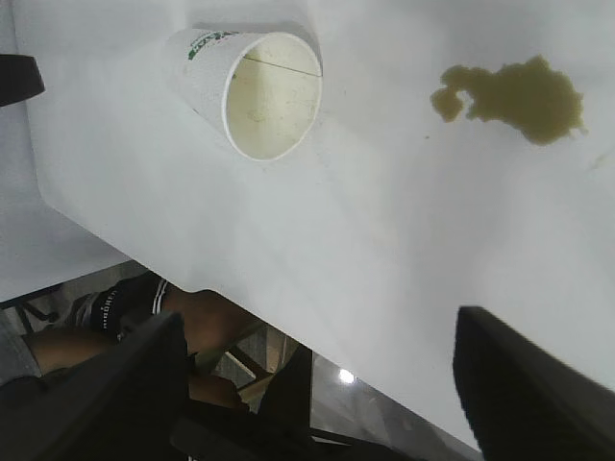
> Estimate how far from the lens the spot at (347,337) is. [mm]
377 millimetres
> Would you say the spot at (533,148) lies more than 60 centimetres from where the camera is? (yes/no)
No
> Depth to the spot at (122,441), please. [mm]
86 millimetres
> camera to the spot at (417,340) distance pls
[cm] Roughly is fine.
34 centimetres
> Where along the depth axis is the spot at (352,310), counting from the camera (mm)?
369 millimetres
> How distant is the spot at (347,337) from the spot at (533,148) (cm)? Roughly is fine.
19 centimetres
